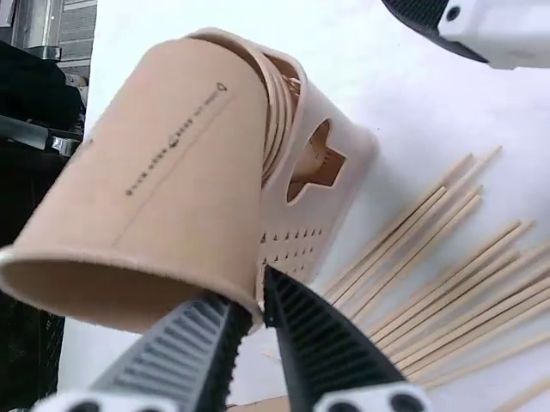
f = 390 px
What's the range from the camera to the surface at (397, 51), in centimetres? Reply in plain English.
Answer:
The range from the camera to the surface at (397, 51) is 28.0 cm.
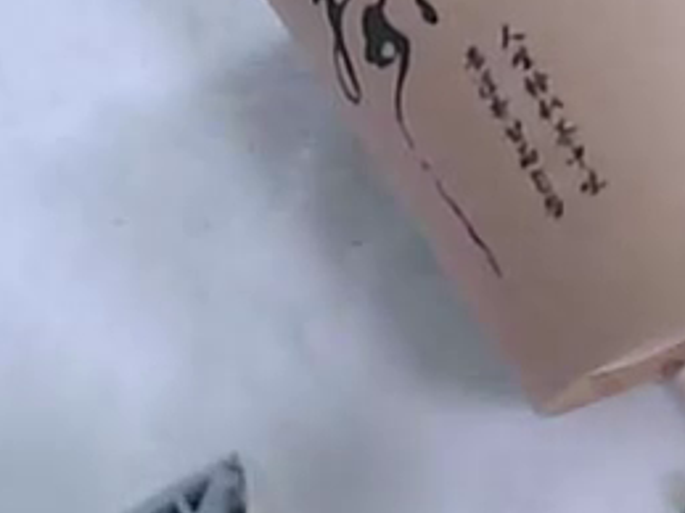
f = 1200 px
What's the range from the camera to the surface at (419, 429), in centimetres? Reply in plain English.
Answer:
The range from the camera to the surface at (419, 429) is 17.1 cm.
